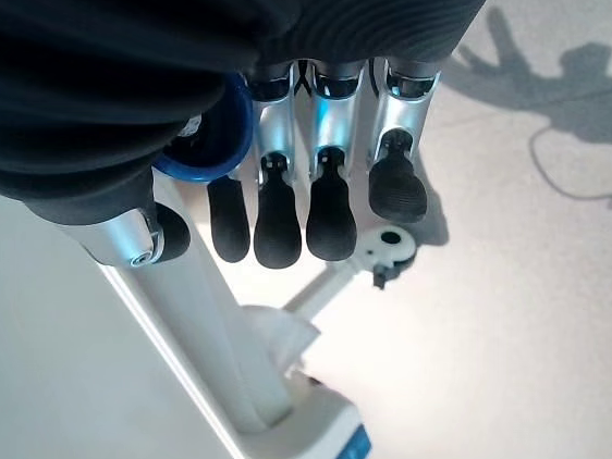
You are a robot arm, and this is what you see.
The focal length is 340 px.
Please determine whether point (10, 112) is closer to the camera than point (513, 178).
Yes.
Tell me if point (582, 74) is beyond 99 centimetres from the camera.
No.
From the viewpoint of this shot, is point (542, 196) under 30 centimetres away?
No.
